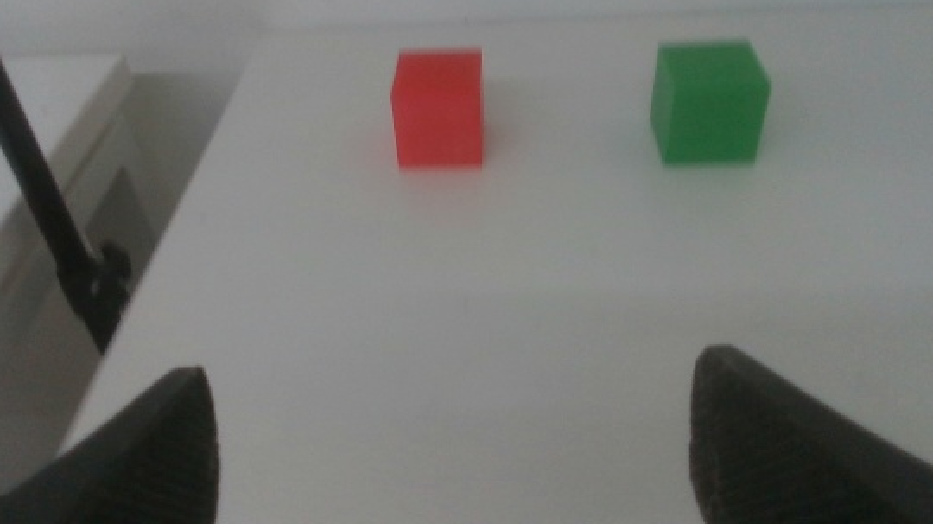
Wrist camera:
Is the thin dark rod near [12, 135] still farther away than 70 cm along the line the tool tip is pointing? No.
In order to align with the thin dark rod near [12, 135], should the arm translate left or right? Left.
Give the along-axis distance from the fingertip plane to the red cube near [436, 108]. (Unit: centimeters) Approximately 32.0 cm.
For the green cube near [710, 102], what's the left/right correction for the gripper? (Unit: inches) Right 5.7 in.
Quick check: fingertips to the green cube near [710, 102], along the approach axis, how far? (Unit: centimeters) Approximately 31.0 cm.
